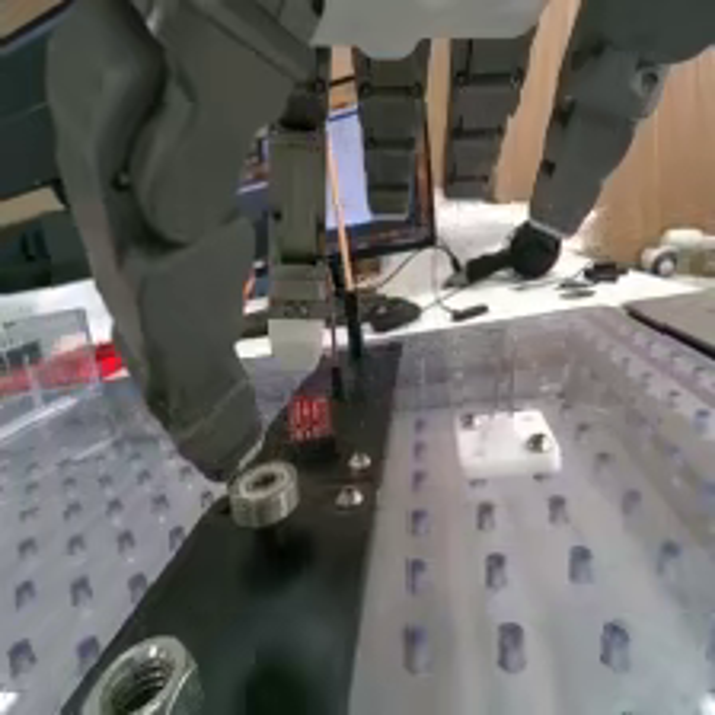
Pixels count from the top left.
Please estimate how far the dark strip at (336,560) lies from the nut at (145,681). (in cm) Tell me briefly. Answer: It's about 6 cm.
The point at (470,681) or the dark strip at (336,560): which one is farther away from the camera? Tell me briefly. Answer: The farther one is the dark strip at (336,560).
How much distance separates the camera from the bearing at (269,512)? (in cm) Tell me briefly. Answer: The bearing at (269,512) sits about 14 cm away.
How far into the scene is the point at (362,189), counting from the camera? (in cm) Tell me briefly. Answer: Depth: 100 cm.
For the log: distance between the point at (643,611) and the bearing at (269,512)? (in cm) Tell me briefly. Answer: It comes to 11 cm.
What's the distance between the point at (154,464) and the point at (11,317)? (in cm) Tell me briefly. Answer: roughly 108 cm
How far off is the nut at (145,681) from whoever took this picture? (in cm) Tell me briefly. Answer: That's 9 cm.
